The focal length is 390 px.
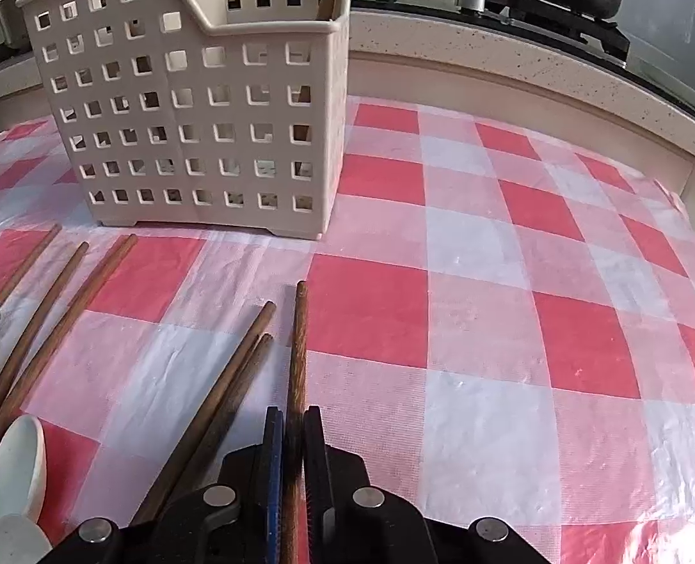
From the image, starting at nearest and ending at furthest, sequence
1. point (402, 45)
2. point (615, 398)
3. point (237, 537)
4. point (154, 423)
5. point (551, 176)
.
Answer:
point (237, 537), point (154, 423), point (615, 398), point (551, 176), point (402, 45)

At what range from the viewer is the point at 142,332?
152mm

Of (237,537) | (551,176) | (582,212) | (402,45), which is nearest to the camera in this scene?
(237,537)

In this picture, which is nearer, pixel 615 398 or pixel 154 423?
pixel 154 423

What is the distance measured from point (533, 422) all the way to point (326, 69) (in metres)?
0.16

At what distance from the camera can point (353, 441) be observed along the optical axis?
127mm

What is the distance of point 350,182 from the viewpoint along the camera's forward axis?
0.25 meters

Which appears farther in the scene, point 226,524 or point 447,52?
point 447,52

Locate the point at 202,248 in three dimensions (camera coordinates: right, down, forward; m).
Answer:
(-0.073, -0.018, 0.193)

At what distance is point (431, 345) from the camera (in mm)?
160

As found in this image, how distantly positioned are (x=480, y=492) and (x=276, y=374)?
0.09 metres

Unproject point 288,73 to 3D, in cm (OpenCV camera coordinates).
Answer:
(-2.0, -8.2, 13.9)

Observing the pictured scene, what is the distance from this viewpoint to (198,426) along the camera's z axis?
12.3 cm

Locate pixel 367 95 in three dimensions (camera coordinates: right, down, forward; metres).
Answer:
(0.025, -0.191, 0.375)

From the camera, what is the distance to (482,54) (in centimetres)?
31.0

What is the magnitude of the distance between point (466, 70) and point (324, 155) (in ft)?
0.85

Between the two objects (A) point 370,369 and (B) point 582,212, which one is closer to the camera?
(A) point 370,369

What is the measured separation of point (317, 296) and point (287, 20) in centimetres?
15.6

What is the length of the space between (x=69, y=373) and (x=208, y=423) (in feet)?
0.23

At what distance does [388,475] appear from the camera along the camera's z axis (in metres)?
0.12

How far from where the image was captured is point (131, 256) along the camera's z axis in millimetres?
187

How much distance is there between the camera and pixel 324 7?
0.17 meters

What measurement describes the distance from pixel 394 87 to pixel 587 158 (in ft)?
0.69
